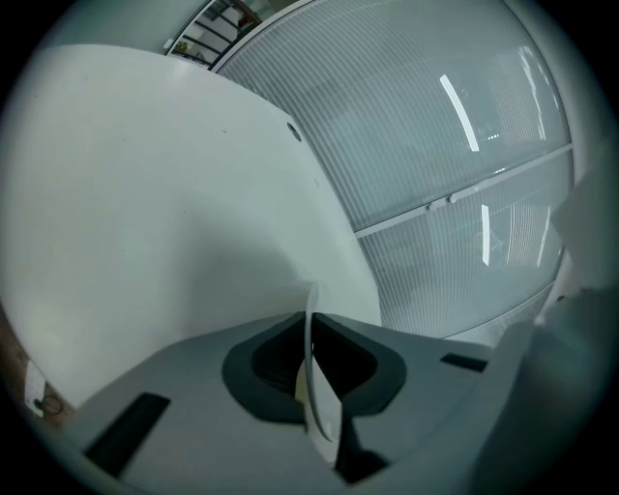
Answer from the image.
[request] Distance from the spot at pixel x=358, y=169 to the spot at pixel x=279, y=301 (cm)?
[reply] Close to 57.5 cm.
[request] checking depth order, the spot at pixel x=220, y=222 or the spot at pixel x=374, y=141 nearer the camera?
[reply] Should be the spot at pixel x=220, y=222.
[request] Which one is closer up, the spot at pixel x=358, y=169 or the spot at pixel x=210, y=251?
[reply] Looks like the spot at pixel x=210, y=251.
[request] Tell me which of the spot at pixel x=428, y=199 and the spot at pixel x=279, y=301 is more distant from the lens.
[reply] The spot at pixel x=428, y=199 is further.
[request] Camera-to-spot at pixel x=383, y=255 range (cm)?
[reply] Roughly 65.9 cm from the viewpoint.
